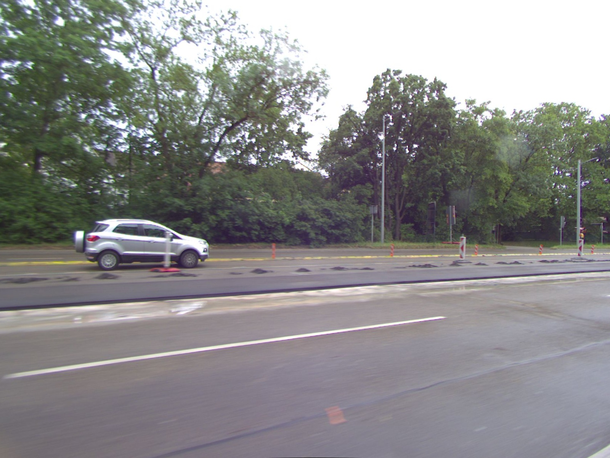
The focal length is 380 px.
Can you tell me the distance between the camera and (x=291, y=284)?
982cm

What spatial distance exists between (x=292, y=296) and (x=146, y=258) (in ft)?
22.0

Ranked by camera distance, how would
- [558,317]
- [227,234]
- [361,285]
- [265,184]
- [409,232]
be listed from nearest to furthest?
1. [558,317]
2. [361,285]
3. [227,234]
4. [265,184]
5. [409,232]

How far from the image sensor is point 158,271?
39.0ft

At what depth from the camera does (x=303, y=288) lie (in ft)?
31.8

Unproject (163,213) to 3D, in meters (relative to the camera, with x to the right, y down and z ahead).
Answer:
(-8.52, -0.90, 22.92)

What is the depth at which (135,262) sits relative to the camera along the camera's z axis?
14.0 m

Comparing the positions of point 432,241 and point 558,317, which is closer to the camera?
point 558,317

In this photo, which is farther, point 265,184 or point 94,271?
point 265,184

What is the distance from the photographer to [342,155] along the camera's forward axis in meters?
31.2

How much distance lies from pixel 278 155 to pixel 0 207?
2258 cm

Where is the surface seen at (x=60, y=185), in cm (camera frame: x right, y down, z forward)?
(-1331, -229, 2095)

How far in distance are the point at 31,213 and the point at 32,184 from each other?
1.60 m

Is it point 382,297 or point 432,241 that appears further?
point 432,241

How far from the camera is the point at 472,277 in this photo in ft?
40.9

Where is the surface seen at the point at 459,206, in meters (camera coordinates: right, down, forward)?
(16.09, -2.28, 38.63)

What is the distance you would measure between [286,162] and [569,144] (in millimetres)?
47305

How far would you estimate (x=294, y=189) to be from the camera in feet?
101

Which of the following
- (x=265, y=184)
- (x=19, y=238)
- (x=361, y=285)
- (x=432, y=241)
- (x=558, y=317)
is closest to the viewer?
(x=558, y=317)

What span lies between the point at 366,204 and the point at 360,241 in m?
4.65

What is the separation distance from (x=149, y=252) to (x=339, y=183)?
25.8m

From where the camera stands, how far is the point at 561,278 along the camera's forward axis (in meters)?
12.1

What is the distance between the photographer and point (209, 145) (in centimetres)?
2435
